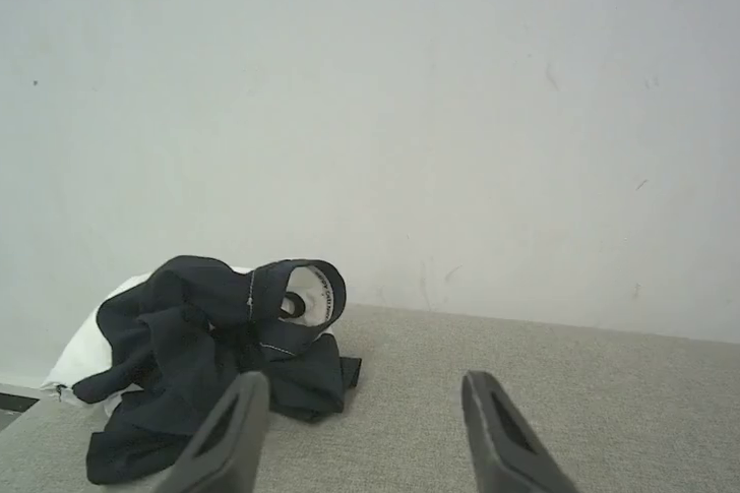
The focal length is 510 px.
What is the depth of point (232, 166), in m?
0.650
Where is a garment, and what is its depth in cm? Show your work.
Pixel: (207, 323)
Opposite edges: (74, 394), (344, 307)
Size in the image = sqrt((344 - 74)^2 + (394 - 307)^2) = 284 px
Actual size: about 18.7 cm
Depth = focal length * actual size / size in the image = 510 * 18.7 / 284 = 33.6 cm
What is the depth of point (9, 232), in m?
0.763
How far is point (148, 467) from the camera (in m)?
0.307
